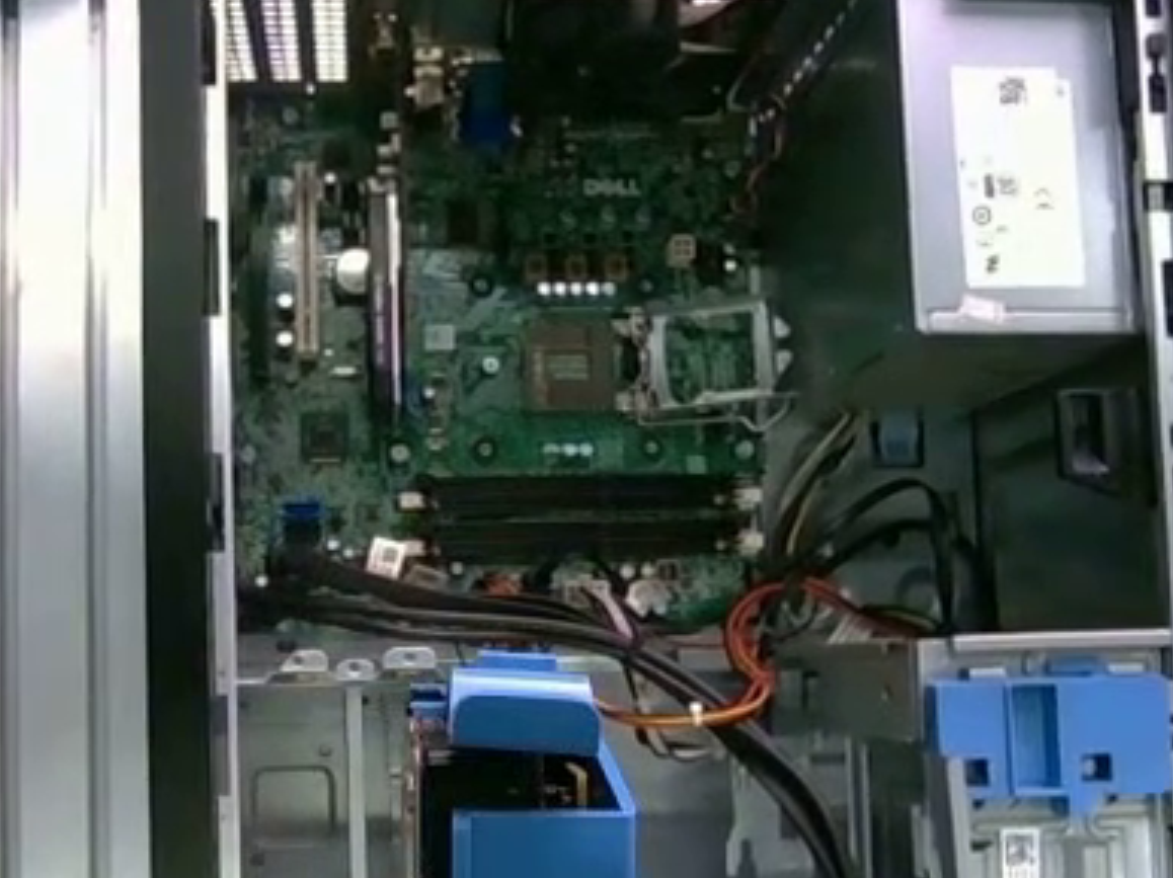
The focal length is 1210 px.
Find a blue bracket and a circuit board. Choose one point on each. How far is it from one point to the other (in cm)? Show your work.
Blue bracket: pixel (1074, 736), depth ~ 39.2 cm
Circuit board: pixel (588, 326), depth ~ 54.6 cm
Gap in the image plane ~ 22.1 cm
Depth gap = 54.6 - 39.2 = 15.4 cm
Straight-line distance = sqrt(gap in the image plane**2 + depth gap**2) = sqrt(22.1**2 + 15.4**2) = 26.9 cm
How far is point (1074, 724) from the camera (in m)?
0.392
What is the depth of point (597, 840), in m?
0.125
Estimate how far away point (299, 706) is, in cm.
54.2
